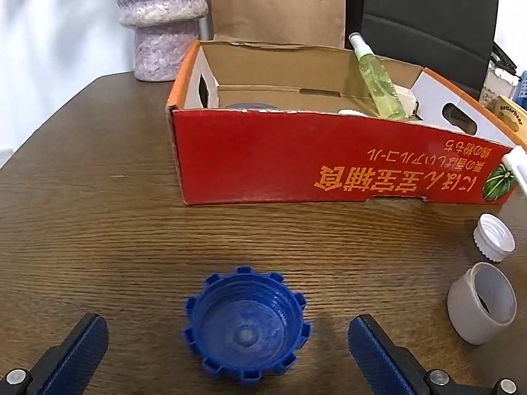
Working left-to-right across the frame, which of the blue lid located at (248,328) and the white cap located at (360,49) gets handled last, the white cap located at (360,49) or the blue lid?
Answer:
the white cap
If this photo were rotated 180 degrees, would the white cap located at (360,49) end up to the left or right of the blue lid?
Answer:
left
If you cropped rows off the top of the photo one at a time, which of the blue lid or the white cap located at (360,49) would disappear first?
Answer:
the white cap
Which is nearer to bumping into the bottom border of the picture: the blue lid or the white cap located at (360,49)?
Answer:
the blue lid
